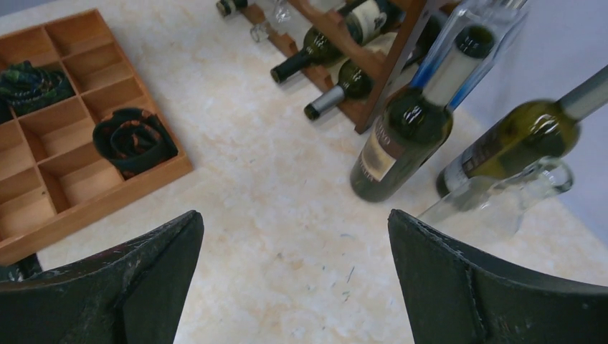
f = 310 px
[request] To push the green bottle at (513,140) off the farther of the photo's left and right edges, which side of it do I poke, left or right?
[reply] right
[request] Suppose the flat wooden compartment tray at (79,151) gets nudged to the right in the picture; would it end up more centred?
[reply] yes
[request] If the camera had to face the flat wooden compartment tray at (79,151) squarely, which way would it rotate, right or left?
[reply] left
